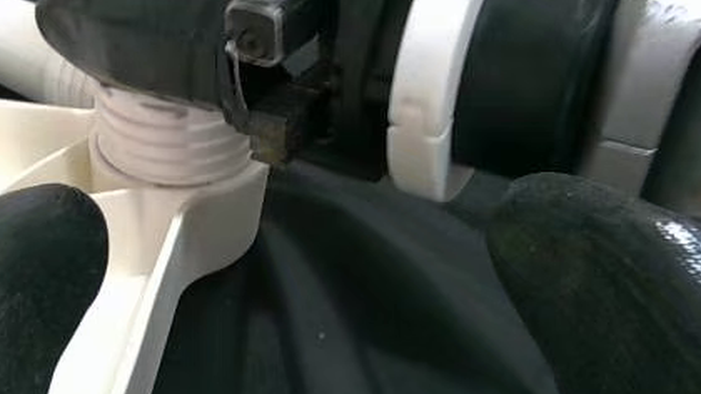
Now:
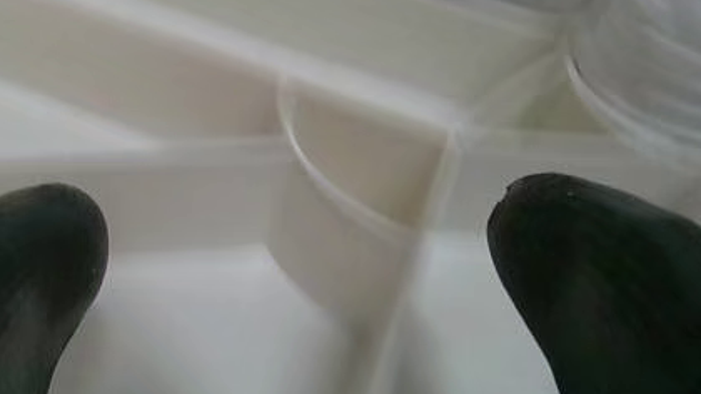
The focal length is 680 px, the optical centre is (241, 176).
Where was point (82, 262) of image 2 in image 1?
on the gripper
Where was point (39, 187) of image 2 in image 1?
out of view
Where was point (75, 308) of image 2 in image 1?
on the gripper
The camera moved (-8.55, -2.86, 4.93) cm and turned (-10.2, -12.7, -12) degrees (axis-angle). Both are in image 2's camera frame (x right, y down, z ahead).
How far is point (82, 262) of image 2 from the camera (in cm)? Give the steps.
In image 1: it moves with the camera, so can't triangulate
Estimated depth: about 8.9 cm
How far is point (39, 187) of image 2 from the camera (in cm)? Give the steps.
In image 1: out of view, so can't triangulate
Estimated depth: about 9.7 cm
